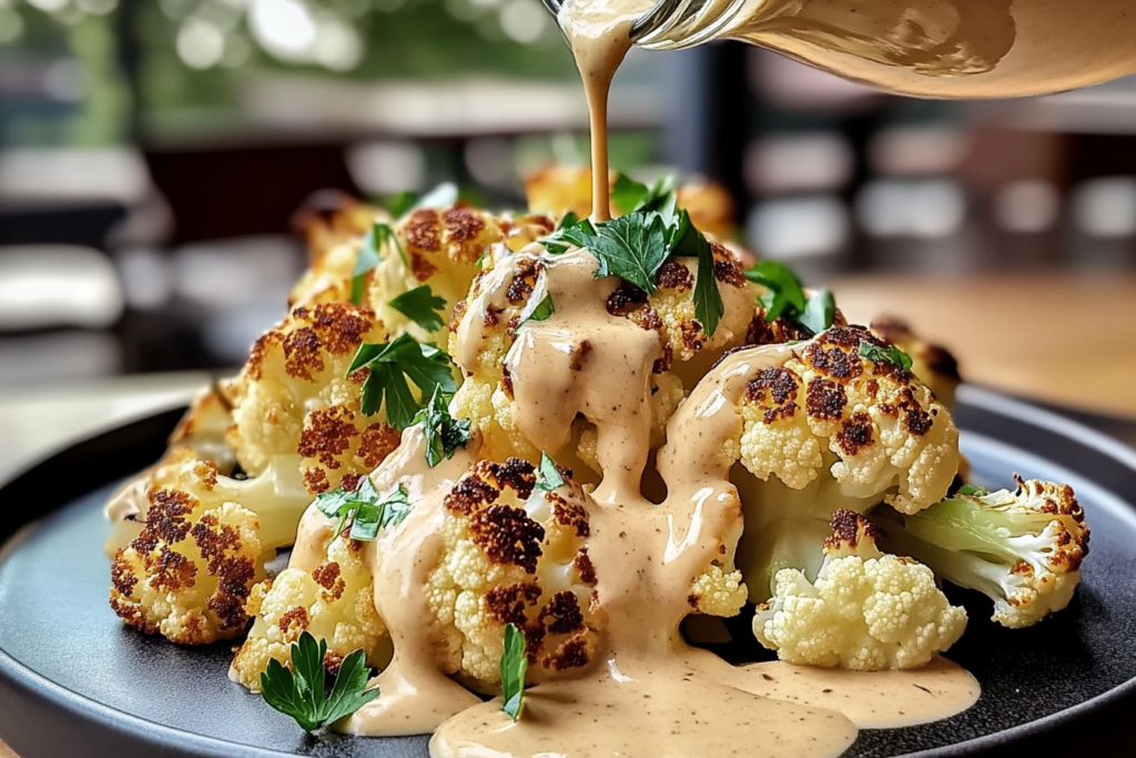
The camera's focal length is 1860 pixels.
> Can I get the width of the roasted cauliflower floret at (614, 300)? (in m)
0.06 m
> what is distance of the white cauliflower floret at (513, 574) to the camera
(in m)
0.34 m
